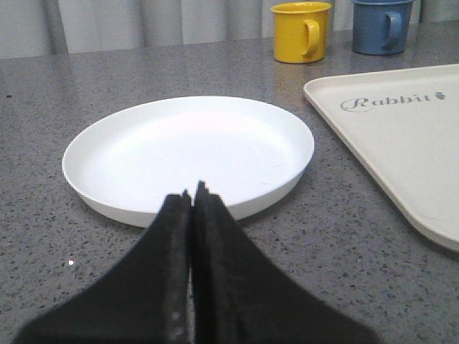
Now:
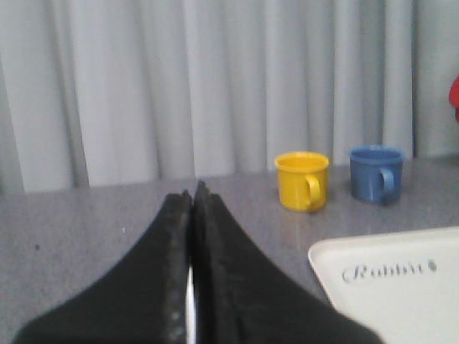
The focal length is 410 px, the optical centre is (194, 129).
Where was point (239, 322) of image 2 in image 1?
on the gripper
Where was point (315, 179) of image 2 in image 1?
[314, 23]
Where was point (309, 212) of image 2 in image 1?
[305, 63]
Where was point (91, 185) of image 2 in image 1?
[70, 51]
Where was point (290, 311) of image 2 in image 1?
on the gripper
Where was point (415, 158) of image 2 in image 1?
[421, 23]
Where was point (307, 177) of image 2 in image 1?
[306, 21]
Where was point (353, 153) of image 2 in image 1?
[358, 0]
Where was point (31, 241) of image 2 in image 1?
[3, 93]
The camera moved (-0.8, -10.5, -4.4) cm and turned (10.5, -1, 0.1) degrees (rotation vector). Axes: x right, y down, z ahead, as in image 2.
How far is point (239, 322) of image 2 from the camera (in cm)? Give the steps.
In image 1: it moves with the camera, so can't triangulate
Depth by eye: about 6.2 cm
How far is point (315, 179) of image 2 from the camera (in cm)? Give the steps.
In image 1: (314, 23)
Lens distortion: small
With the camera's turn undone = (314, 23) rotated by (-10.5, 1, -0.1) degrees = (318, 100)
Disparity in y = 100 - 179 = -79 px
Pixels from centre = 100 - 129 = -29 px
Depth = (focal length * move down - pixels from centre * move ahead) / disparity = (410 * (-10.5) - (-29) * (-4.4)) / (-79) = (-4305 - 127.6) / (-79) = -4432.6 / (-79) = 56.1 cm
